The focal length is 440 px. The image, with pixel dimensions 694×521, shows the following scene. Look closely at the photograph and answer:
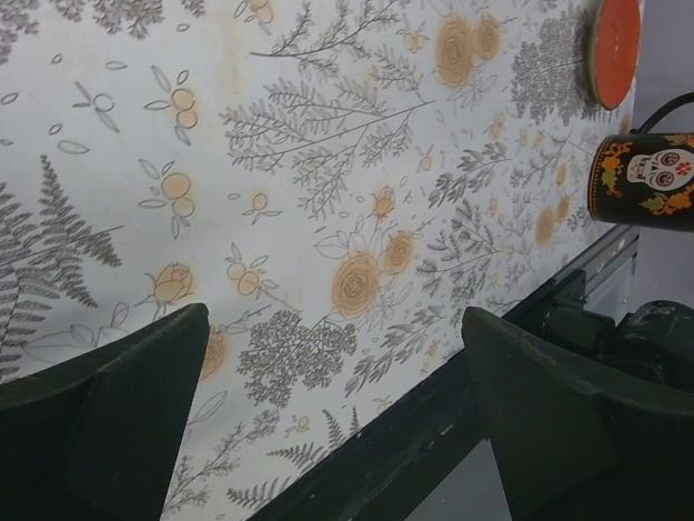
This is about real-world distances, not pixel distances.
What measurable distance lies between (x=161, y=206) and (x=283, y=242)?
0.067 m

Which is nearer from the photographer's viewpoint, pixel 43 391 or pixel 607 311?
pixel 43 391

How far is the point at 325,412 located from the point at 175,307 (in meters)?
0.130

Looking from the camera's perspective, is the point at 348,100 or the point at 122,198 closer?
the point at 122,198

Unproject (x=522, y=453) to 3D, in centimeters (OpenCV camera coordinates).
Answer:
(4.1, 4.6, 10.3)

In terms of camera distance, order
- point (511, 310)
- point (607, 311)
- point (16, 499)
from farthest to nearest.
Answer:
point (607, 311) → point (511, 310) → point (16, 499)

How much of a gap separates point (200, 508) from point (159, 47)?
226 mm

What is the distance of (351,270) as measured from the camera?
0.887 feet

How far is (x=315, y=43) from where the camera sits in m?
0.222

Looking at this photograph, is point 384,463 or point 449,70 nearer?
point 449,70

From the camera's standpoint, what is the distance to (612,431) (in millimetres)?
69

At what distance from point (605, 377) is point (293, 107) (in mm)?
185

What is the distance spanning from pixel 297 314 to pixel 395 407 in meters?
0.133

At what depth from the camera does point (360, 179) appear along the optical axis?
26.1 centimetres

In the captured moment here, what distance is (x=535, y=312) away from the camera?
1.505ft

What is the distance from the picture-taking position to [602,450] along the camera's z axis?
0.072 metres

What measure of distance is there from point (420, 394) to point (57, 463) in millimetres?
308

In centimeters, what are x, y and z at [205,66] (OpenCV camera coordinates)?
(-6.1, -8.4, 18.7)

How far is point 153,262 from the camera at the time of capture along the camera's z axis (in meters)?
0.188

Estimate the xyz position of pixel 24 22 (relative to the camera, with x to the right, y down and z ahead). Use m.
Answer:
(-0.109, -0.080, 0.144)

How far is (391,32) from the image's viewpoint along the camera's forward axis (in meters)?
0.255

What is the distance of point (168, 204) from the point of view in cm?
18.8

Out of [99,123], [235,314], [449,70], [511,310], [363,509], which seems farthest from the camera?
[511,310]
